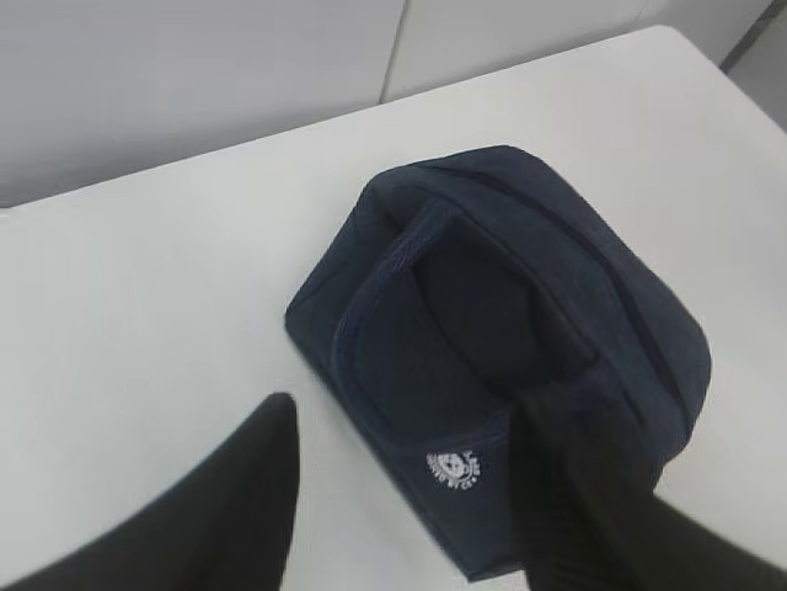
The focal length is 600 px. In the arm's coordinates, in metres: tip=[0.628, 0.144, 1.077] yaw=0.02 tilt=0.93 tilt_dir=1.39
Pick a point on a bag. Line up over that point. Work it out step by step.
Bag: at (504, 357)
Spot straight below the gripper: (268, 575)
Error right in the image ~ 0.094 m
Error up in the image ~ 0.087 m
Image right, in the arm's axes = (cos(yaw), sin(yaw)) = (cos(0.02), sin(0.02)) = (1.000, 0.020)
Image up, in the arm's axes = (-sin(yaw), cos(yaw)) = (-0.020, 1.000)
Move = error right * image right + error up * image up = 0.094 * (1.000, 0.020) + 0.087 * (-0.020, 1.000) = (0.092, 0.089) m
New position = tip + move = (0.628, 0.144) + (0.092, 0.089) = (0.720, 0.233) m
Length of the move = sqrt(0.092**2 + 0.089**2) = 0.128 m
Lined up to begin with (within 0.02 m)? 0.128 >= 0.02, so no
